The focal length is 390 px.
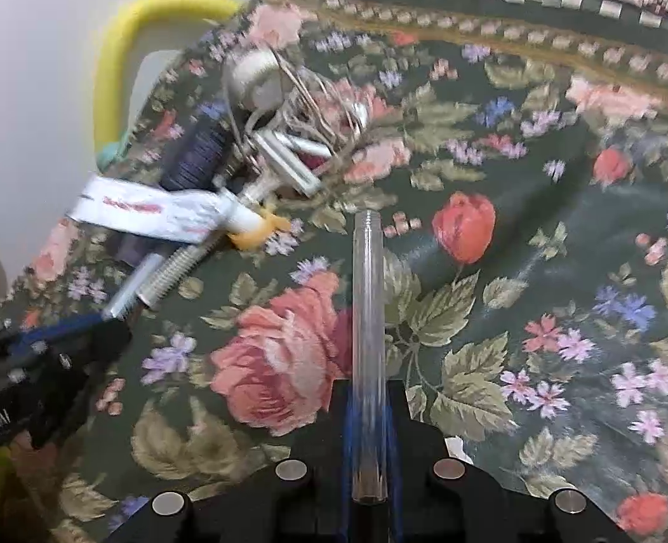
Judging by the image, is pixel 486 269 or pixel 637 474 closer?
pixel 637 474

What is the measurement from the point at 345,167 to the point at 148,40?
31.64 inches

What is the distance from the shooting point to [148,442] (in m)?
0.124

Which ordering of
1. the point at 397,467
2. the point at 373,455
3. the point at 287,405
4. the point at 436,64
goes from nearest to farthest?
the point at 397,467 → the point at 373,455 → the point at 287,405 → the point at 436,64

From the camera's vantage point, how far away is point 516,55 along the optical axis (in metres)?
0.206

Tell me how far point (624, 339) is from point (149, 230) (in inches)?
8.33

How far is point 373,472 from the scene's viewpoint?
0.093m

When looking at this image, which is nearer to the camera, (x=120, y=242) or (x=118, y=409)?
(x=118, y=409)

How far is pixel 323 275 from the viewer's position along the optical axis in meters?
0.143

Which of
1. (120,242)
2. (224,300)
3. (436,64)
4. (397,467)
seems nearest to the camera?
(397,467)

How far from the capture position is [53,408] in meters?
0.123

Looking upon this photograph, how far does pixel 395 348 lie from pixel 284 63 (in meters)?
0.168

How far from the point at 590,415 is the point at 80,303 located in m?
0.263

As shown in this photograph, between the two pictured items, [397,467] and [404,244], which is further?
[404,244]

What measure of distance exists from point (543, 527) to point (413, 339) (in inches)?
3.45

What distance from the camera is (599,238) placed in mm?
137

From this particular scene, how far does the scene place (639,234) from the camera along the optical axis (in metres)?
0.130

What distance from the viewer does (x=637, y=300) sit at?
11.9cm

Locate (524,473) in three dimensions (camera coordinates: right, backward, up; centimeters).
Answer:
(6.3, -10.6, -6.6)

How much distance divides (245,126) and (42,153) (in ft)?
2.400

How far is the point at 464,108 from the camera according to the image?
0.197 metres

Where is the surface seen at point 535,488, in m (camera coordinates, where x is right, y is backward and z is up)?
(0.066, -0.102, -0.071)

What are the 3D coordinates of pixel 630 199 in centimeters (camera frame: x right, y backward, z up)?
(13.2, -13.8, 3.5)
